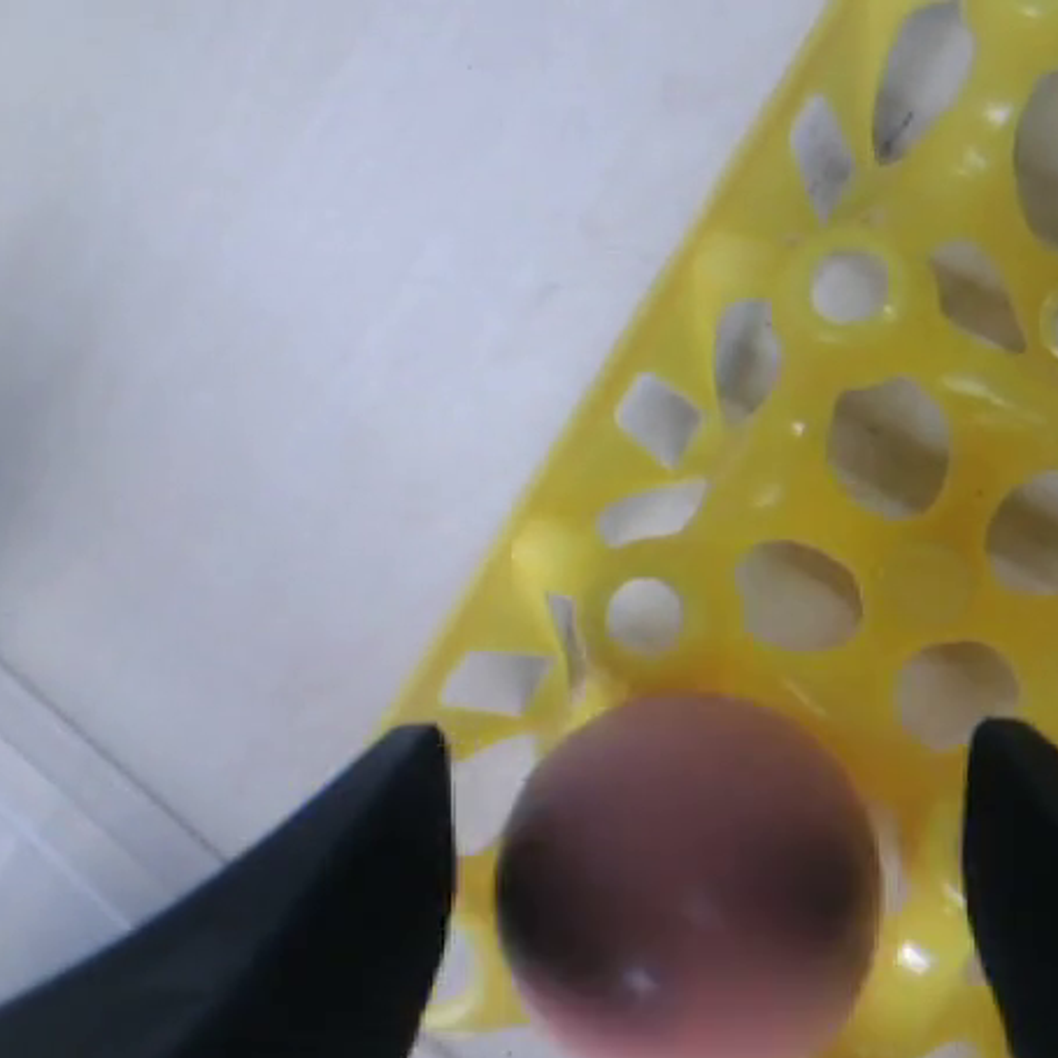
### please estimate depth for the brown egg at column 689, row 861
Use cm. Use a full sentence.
From the viewpoint of this photo, the brown egg at column 689, row 861 is 11.1 centimetres away.

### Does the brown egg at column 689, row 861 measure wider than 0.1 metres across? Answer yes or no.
No

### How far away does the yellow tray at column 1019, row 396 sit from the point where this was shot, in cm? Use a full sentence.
The camera sees the yellow tray at column 1019, row 396 at a depth of 14.0 centimetres.

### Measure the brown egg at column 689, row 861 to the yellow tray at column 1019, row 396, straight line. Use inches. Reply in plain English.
Straight-line distance, the brown egg at column 689, row 861 to the yellow tray at column 1019, row 396: 2.7 inches.

